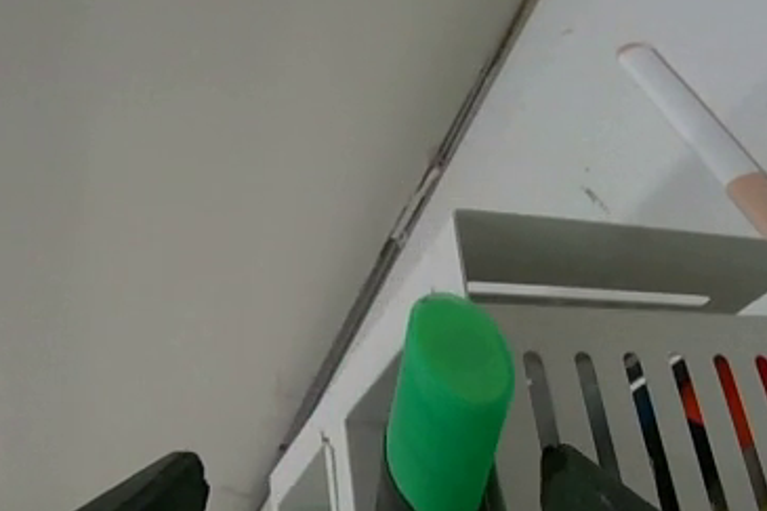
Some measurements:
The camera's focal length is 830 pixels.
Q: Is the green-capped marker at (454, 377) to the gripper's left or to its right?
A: I'm going with right.
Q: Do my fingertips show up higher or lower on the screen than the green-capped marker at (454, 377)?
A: The fingertips are lower in the 2D image.
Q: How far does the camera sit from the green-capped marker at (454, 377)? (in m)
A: 0.133 m or so.
